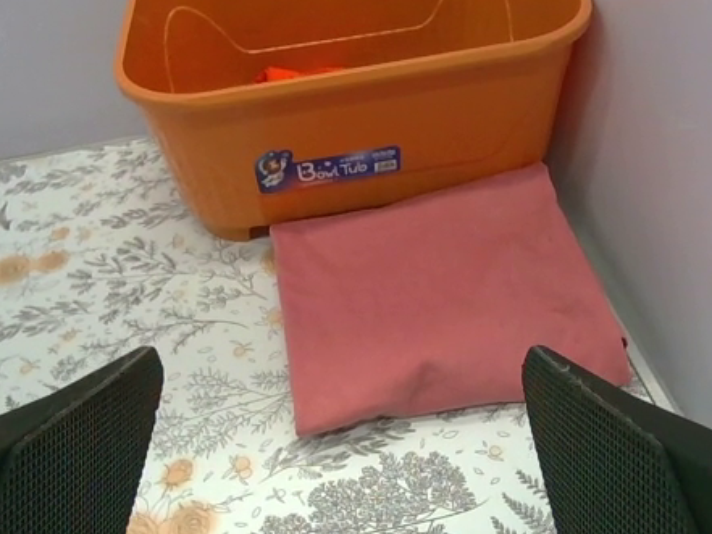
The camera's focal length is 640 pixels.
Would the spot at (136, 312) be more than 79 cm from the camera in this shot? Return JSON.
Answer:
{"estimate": false}
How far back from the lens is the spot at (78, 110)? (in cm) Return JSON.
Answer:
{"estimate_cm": 71.9}
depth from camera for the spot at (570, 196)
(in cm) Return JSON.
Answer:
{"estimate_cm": 58.8}
